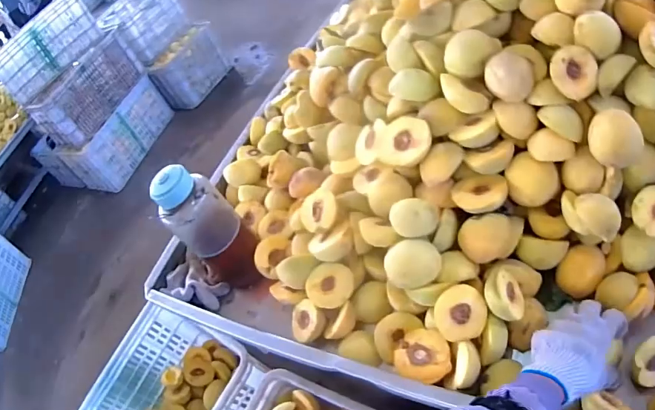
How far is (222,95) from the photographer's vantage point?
2204 millimetres

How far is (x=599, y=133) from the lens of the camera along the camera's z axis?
1.493 ft

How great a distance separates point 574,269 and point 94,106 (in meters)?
1.92

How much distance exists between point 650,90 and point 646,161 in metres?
0.09

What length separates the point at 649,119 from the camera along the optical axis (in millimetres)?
445

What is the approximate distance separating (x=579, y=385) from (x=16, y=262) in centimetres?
229.3

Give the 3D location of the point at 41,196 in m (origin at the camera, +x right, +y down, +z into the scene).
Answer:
(-1.719, -0.041, 2.351)

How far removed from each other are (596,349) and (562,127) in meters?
0.27

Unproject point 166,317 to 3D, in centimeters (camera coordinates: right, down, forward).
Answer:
(-40.9, 28.3, 108.4)

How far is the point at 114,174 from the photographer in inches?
76.97

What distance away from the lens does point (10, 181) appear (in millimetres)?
2425

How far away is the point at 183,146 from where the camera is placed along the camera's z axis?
1.97m

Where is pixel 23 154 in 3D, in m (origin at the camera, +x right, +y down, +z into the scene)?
(-1.961, -0.307, 2.454)

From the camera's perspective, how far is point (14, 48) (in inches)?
63.54

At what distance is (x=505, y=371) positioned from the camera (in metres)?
0.49

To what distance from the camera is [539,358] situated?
43.2 centimetres
